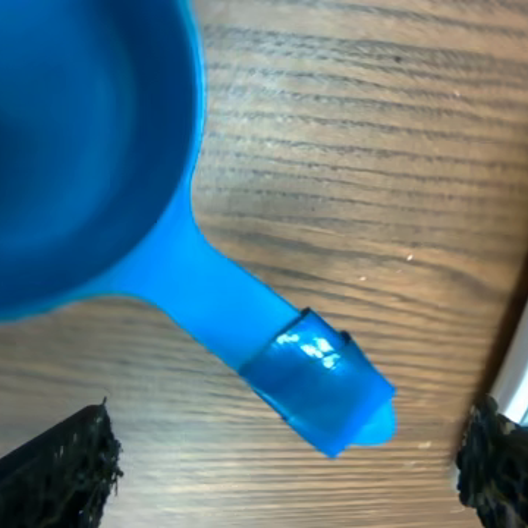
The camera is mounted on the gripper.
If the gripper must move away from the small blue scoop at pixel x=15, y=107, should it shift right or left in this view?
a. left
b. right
b
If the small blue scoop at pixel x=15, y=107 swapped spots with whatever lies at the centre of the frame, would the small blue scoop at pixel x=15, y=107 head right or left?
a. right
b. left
a
